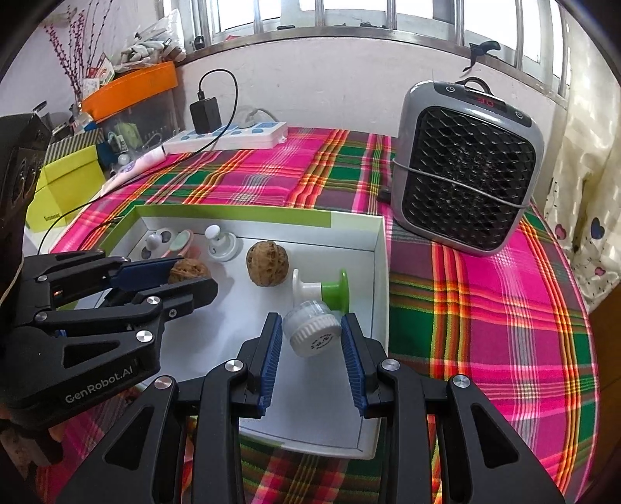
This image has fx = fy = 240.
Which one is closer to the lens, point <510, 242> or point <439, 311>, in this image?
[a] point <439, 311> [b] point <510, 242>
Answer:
a
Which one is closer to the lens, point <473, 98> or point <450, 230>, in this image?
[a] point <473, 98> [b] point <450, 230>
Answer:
a
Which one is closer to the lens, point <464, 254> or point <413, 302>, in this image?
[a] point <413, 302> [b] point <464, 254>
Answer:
a
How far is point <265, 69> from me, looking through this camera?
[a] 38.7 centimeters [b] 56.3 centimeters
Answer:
a
